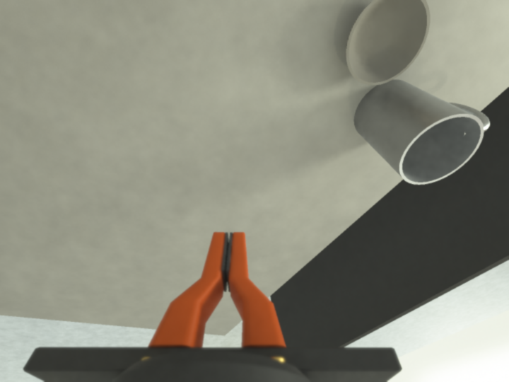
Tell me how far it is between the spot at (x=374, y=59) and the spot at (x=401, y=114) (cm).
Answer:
8.3 centimeters.
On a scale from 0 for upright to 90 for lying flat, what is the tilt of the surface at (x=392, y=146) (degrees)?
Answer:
0 deg.
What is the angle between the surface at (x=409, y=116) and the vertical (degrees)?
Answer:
0 deg.
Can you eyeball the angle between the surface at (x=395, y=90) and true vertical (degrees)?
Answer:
0 deg.
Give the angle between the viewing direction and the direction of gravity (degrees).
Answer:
41 deg.
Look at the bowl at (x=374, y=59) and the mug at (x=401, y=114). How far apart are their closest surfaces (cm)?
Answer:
1.3 centimeters.
